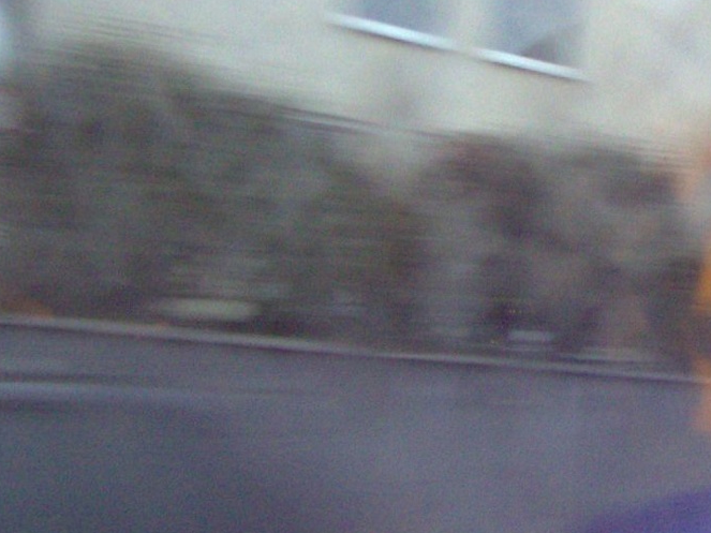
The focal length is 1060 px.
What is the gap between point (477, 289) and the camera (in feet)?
22.0

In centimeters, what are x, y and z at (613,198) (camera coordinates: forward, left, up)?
(704, -173, 46)

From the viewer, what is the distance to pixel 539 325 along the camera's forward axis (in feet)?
23.4

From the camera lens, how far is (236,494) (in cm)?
279

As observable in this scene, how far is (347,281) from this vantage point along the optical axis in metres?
6.56

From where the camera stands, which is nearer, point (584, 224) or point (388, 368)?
point (388, 368)

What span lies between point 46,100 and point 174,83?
0.66m

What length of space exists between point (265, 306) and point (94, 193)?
3.64 feet

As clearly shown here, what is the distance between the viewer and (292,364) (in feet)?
20.5

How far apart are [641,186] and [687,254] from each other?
570mm

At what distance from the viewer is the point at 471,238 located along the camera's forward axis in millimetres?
6715

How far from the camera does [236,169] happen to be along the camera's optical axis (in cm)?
619

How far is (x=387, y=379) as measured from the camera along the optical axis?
642 centimetres

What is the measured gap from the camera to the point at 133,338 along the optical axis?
593cm

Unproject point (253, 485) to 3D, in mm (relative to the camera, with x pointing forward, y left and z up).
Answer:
(2868, 260, -555)

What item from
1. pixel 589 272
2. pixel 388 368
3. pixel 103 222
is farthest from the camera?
pixel 589 272

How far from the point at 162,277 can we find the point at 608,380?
2.91 m

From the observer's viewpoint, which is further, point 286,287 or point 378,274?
point 378,274

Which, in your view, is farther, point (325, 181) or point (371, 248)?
point (371, 248)

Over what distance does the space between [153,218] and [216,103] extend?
803 millimetres

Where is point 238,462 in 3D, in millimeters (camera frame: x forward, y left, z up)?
(2843, 294, -490)

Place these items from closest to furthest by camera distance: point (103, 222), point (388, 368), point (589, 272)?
point (103, 222) < point (388, 368) < point (589, 272)

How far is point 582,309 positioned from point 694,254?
0.90 metres
